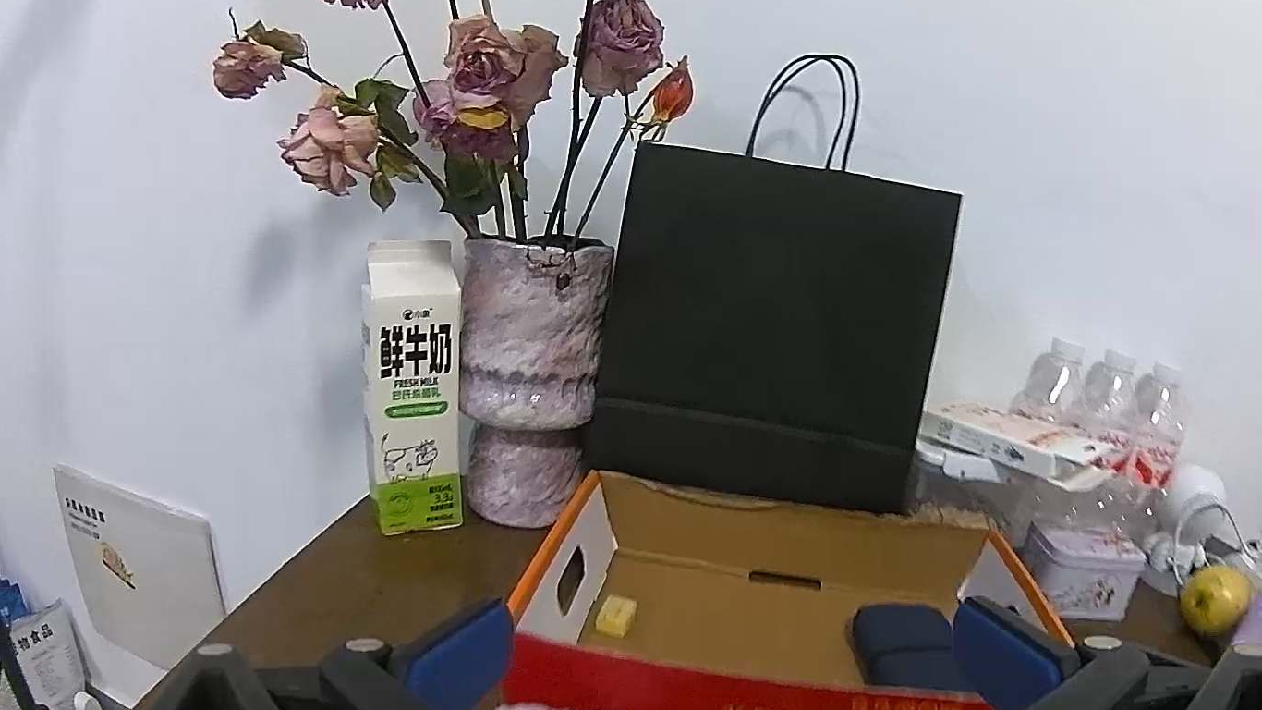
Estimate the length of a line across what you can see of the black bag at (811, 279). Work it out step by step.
Actual size ≈ 24.9 cm
Edges: (619, 245), (942, 302)
Apparent size = √((942 - 619)² + (302 - 245)²) = 328 px
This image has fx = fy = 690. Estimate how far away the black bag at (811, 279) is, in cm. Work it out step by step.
Distance from the camera = focal length · actual size / apparent size = 690 · 24.9 / 328 = 52.4 cm
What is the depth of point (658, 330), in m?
0.523
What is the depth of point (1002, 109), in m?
0.559
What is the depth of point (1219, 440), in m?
0.639
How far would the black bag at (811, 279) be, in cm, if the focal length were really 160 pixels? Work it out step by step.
Distance from the camera = focal length · actual size / apparent size = 160 · 24.9 / 328 = 12.1 cm
